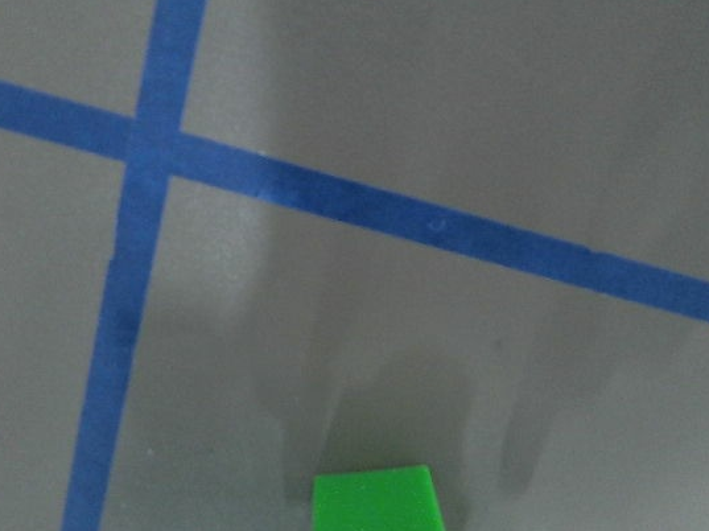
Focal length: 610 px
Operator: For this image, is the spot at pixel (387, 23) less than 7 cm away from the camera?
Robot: no
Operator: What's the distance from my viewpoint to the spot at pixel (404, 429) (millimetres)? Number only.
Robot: 169
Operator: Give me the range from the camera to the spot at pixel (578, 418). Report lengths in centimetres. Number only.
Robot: 17.1
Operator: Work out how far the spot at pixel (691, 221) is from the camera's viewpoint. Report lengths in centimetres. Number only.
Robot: 15.6
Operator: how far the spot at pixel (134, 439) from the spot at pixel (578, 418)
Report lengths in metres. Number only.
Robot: 0.123
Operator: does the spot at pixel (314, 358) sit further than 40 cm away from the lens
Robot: no
